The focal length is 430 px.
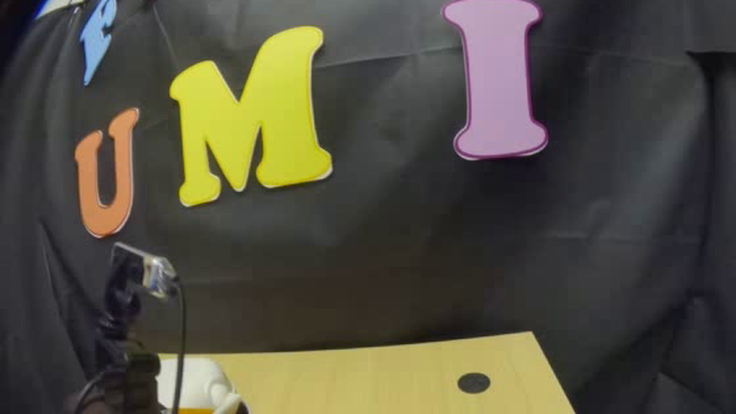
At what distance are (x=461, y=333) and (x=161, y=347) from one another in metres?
0.743

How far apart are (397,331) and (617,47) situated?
77.4cm

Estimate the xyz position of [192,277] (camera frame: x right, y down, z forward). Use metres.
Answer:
(-0.380, 0.148, 0.813)

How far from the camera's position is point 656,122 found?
0.655m

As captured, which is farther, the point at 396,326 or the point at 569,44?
the point at 396,326

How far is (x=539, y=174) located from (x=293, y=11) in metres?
0.575

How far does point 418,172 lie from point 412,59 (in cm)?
22.5

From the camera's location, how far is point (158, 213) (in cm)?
82.1

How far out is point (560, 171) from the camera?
2.244ft

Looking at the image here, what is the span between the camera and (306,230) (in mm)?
760

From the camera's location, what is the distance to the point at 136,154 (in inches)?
31.81

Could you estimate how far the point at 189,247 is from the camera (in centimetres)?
80.5

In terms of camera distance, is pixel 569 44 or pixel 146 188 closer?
pixel 569 44

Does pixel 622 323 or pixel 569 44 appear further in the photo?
pixel 622 323

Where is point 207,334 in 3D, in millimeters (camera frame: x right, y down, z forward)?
(-377, 297, 842)

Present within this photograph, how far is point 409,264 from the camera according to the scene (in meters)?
0.753

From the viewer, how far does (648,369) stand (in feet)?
2.561

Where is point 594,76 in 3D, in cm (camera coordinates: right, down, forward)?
(38.8, -29.3, 64.4)

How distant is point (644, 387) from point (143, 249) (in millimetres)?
1308

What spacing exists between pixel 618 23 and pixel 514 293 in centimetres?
65.4

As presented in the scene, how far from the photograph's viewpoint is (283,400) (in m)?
0.657
